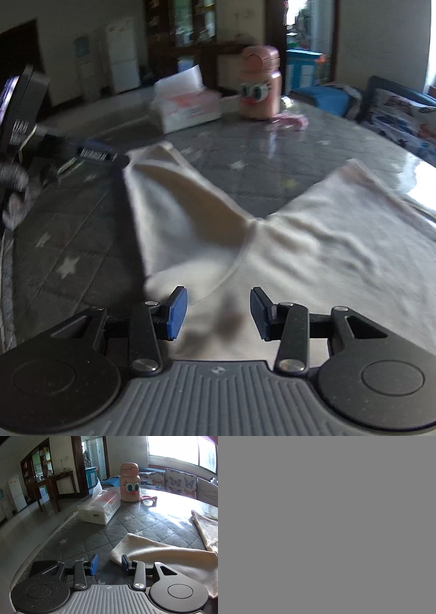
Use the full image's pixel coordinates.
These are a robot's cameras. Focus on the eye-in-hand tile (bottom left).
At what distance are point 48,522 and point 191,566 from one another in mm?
2193

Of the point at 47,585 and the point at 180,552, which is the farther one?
the point at 180,552

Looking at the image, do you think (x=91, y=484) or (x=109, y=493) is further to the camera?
(x=91, y=484)

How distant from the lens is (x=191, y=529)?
226mm

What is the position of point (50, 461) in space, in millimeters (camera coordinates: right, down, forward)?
(-1689, -2005, 2007)

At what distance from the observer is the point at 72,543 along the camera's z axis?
22.9cm

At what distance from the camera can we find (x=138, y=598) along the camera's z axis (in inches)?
1.85

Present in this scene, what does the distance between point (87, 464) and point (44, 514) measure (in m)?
2.47

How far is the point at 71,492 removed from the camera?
96.69 inches

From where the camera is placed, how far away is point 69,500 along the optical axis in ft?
8.22

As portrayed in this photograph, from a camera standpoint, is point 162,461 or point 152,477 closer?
point 152,477

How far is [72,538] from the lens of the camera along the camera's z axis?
0.801 feet

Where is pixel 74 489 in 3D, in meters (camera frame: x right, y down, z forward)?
(-0.923, -1.105, 2.374)

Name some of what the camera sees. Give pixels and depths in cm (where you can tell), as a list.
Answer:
- grey quilted table cover (88, 534): 24.9 cm
- pink cord (148, 499)
- tissue pack (99, 508): 24.6 cm

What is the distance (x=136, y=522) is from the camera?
0.27 m

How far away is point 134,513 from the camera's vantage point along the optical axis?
30.8 centimetres

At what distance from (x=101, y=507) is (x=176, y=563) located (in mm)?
208

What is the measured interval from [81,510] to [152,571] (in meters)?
0.24
